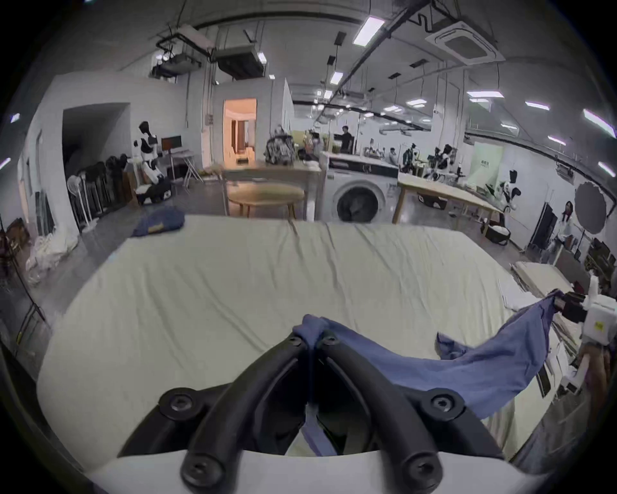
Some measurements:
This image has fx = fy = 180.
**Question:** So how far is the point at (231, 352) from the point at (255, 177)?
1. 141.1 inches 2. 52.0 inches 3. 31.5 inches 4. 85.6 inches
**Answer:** 2. 52.0 inches

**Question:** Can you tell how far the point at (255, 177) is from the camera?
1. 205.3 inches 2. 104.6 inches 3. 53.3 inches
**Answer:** 3. 53.3 inches

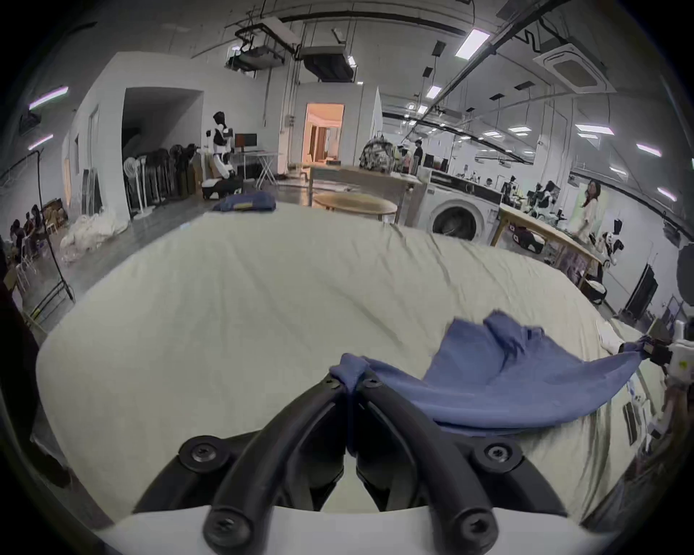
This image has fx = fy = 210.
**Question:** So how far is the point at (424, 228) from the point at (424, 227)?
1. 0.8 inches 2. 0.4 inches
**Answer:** 2. 0.4 inches

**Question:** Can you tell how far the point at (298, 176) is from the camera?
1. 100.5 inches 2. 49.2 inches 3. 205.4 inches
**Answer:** 3. 205.4 inches

